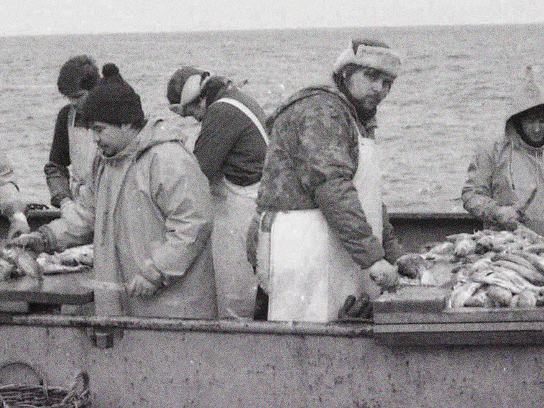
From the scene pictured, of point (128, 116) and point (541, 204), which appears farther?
point (541, 204)

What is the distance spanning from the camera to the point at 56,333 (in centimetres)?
630

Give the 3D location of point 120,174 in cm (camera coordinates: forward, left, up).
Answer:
(640, 73, 14)

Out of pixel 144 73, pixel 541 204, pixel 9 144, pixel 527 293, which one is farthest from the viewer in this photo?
pixel 144 73

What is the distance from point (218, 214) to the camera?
8047 mm

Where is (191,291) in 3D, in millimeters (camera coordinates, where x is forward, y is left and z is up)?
(6419, 390, -425)

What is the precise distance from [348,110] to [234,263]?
226 cm

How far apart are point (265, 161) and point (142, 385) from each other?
1.30 metres

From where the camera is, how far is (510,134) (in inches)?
330

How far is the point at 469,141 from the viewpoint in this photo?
3864 centimetres

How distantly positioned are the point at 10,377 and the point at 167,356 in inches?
32.2

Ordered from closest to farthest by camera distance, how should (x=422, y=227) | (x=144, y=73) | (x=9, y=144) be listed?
(x=422, y=227) < (x=9, y=144) < (x=144, y=73)

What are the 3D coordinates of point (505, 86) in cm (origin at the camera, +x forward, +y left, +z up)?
(5642, -1000, 503)

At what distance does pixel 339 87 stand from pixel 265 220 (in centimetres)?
71

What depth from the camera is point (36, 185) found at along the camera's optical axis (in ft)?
105

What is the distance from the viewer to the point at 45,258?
24.6ft

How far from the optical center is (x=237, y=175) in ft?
26.4

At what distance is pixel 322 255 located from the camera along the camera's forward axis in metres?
6.14

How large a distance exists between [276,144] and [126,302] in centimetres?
112

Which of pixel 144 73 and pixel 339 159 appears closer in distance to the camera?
pixel 339 159

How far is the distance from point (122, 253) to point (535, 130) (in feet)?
10.1

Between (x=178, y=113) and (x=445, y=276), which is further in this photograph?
(x=178, y=113)

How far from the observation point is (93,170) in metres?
6.74
